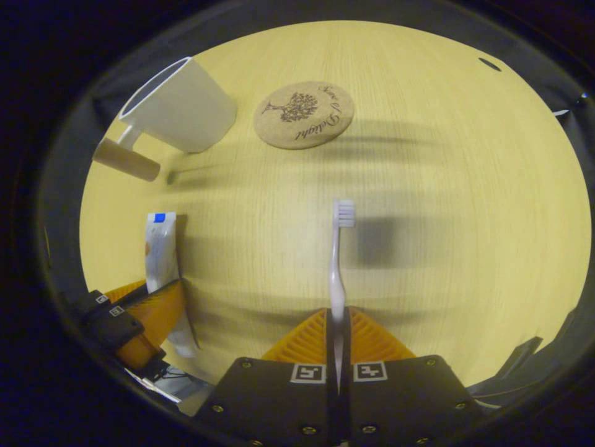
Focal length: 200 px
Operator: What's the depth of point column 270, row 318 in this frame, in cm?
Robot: The camera is 16.5 centimetres from point column 270, row 318.
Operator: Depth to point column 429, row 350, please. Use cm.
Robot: I'd say 13.0 centimetres.
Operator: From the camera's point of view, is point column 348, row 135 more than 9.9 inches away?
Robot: No
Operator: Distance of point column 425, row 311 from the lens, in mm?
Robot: Approximately 137 millimetres.
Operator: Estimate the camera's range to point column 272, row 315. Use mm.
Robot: About 165 millimetres.
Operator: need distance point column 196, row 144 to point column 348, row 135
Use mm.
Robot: Best guess: 153 millimetres.
